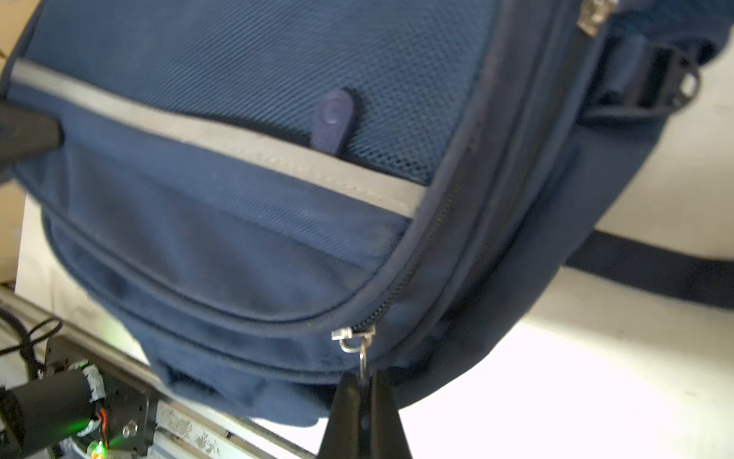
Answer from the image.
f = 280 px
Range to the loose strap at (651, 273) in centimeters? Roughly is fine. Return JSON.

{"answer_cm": 15}

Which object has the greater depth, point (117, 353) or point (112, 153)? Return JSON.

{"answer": "point (117, 353)"}

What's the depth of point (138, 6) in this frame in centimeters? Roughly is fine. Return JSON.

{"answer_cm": 13}

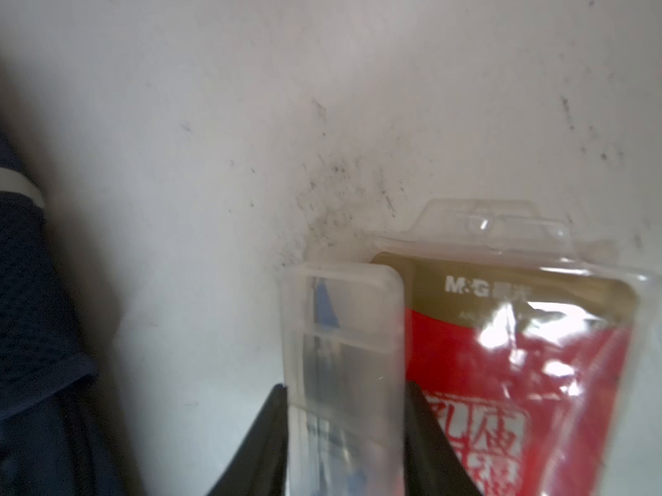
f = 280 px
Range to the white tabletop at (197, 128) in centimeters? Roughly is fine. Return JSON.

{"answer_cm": 11}

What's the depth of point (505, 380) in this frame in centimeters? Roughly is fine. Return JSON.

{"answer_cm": 9}

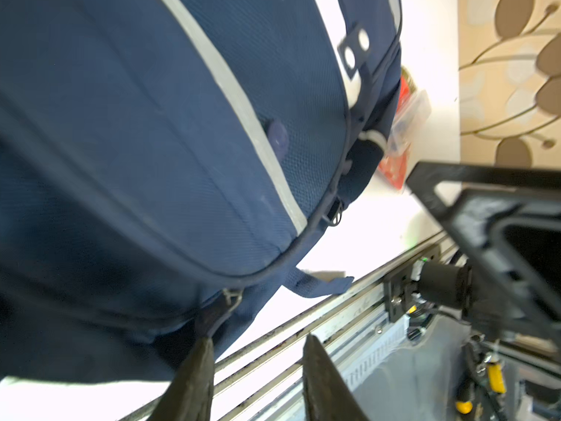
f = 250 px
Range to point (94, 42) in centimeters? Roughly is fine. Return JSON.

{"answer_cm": 6}

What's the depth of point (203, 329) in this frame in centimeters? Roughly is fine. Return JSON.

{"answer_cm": 11}

